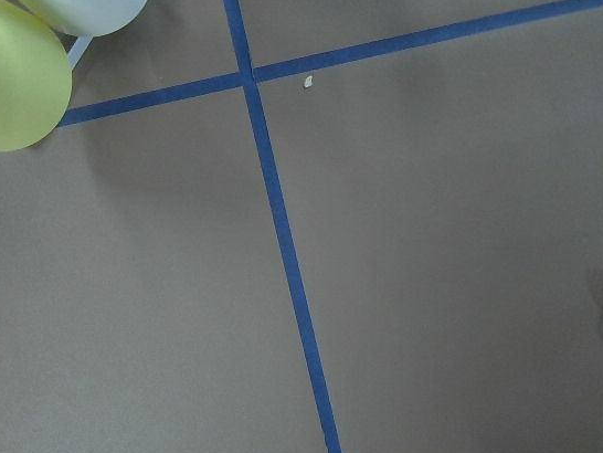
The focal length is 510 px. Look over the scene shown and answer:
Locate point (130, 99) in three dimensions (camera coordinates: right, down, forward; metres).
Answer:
(-0.113, -0.084, 0.339)

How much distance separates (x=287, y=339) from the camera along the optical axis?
353mm

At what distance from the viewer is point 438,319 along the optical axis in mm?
359

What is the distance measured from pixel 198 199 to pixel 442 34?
19.8 cm

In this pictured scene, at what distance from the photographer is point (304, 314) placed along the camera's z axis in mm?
353

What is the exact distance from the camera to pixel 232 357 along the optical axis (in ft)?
1.15

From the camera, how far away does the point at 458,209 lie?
356 mm

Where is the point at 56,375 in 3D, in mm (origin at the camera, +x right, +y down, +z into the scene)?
(-167, 101, 345)

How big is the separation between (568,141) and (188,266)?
10.79 inches

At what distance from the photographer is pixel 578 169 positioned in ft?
1.18

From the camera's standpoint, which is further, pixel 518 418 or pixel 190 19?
pixel 518 418

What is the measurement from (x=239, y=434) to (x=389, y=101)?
0.25 meters

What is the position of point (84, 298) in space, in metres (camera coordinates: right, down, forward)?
(-0.147, 0.049, 0.343)

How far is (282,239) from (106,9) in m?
0.17

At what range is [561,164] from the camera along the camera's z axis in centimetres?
35.9

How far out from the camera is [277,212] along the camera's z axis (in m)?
0.35

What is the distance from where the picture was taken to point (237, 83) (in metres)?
0.34

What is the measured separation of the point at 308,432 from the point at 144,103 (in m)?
0.25

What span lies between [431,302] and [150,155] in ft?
0.71
